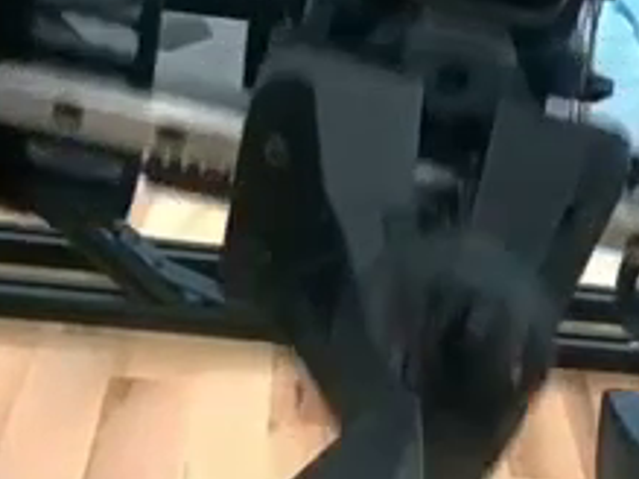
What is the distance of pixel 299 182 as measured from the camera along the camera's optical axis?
183 mm

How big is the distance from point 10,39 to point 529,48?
107mm

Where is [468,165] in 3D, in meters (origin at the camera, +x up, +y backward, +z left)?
(0.015, -0.189, -0.031)

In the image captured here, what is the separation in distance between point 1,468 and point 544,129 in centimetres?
39.6

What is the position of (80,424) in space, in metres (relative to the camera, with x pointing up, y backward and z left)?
(-0.101, -0.526, 0.128)

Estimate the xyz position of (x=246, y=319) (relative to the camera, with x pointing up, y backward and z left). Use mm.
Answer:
(-50, -597, 43)

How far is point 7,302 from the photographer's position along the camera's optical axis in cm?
59.0

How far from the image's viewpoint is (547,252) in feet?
0.58

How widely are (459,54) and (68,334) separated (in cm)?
44.2

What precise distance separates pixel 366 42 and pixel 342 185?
0.04 m

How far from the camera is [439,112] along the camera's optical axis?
0.618 ft

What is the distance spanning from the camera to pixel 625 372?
61.8 centimetres

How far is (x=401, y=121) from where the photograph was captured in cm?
17.6

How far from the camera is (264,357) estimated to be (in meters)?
0.59

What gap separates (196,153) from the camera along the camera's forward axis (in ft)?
0.67

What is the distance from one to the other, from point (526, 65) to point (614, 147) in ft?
0.09

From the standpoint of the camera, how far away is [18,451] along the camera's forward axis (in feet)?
1.66
